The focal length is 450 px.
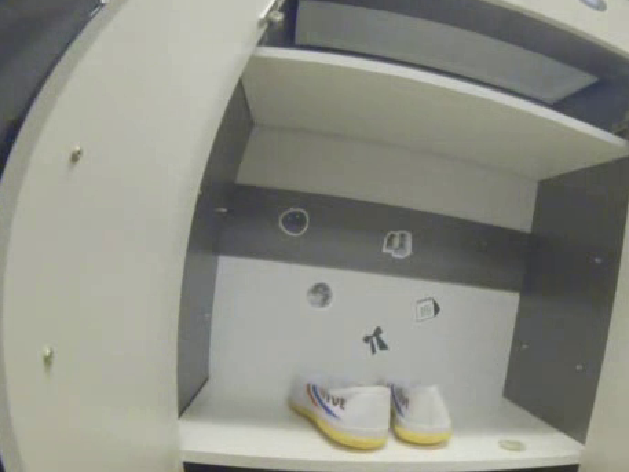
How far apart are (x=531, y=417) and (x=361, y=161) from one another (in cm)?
57.0

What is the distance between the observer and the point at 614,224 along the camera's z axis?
485mm

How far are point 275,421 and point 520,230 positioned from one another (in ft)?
1.872

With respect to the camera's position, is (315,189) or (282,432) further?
(315,189)

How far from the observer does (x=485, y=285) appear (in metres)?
0.739

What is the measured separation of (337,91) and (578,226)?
1.367ft

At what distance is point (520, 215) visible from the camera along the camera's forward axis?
0.757 metres

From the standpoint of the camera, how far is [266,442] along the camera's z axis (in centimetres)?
46.2

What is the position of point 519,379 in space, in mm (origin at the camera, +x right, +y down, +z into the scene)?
(348, 280, 660)

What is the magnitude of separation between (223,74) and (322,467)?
18.31 inches

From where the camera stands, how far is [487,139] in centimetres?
60.8

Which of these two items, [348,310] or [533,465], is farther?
[348,310]

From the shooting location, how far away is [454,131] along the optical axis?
24.07 inches

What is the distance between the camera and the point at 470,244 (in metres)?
0.746

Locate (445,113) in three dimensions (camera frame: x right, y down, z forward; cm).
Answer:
(15.8, -19.1, 55.8)

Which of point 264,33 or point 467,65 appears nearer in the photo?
point 264,33

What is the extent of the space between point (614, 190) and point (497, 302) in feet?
1.092

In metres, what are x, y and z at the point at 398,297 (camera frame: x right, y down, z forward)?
(0.142, 0.119, 0.730)

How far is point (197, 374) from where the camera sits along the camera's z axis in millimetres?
613

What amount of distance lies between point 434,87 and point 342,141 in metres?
0.282

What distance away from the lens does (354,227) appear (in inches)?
29.15
